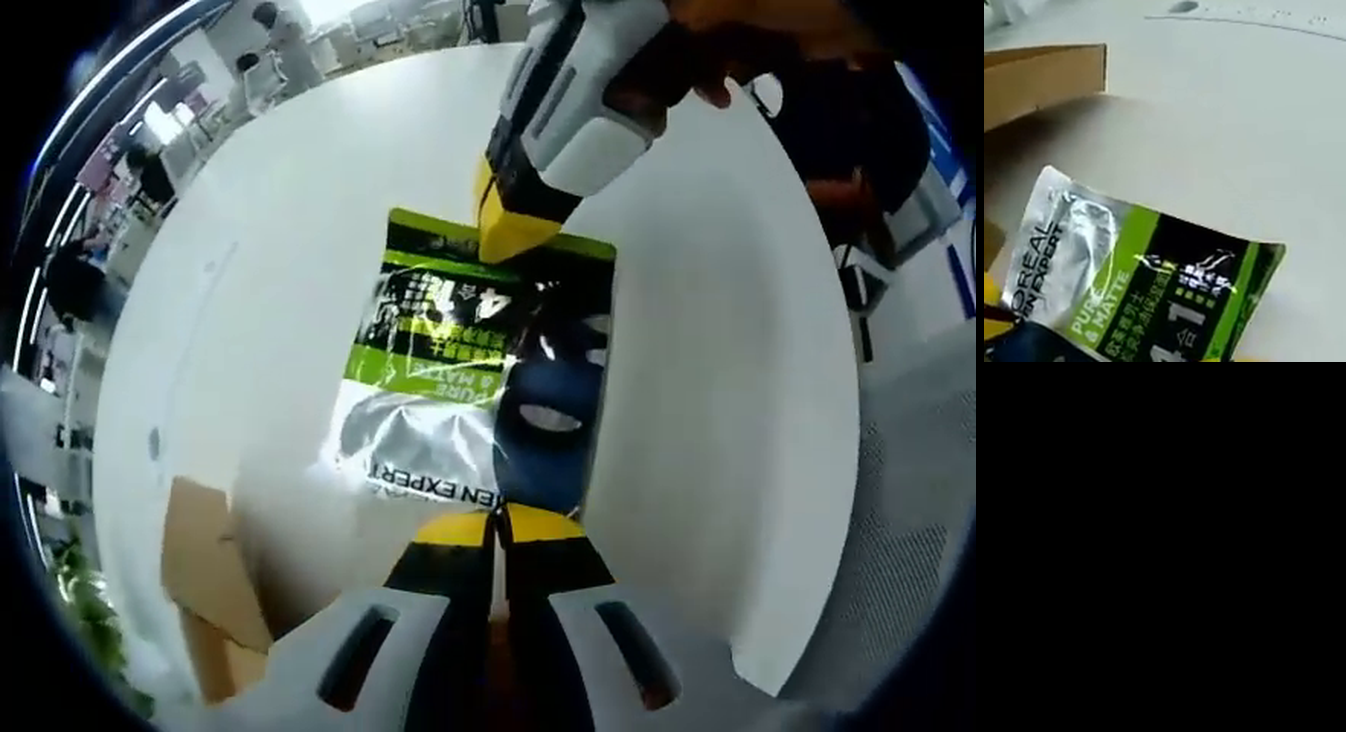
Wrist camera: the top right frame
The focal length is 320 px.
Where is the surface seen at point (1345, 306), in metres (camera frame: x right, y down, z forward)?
(0.083, 0.058, 0.125)

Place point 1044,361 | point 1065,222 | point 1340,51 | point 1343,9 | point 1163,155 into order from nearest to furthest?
point 1044,361 < point 1065,222 < point 1163,155 < point 1340,51 < point 1343,9

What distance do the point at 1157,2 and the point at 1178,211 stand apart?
35.9 cm

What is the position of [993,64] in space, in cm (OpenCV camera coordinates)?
(-21.6, -14.6, 34.1)

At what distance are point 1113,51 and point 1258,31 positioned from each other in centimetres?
15.6

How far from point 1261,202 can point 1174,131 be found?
8.5cm

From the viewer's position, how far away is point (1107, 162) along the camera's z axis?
0.23 metres

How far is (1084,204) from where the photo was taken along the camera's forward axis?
0.593ft

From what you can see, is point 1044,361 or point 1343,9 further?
point 1343,9

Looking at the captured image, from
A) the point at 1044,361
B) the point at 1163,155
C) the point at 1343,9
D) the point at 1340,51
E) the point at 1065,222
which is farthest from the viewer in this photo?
the point at 1343,9

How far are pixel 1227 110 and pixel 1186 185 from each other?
0.07m

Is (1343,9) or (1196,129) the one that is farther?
(1343,9)

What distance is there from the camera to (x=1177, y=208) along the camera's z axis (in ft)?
0.61

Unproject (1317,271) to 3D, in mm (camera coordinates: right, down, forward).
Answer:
(74, 44, 140)

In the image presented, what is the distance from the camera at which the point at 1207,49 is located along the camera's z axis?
0.29 metres

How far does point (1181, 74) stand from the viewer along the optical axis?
0.27 meters

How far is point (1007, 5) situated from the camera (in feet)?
1.87

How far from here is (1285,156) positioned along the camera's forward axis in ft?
0.61

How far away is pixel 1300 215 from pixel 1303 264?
0.03m

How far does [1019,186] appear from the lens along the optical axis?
239 millimetres

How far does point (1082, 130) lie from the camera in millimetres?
257

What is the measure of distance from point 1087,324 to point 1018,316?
0.159 feet

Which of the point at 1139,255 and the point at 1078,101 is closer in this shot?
the point at 1139,255
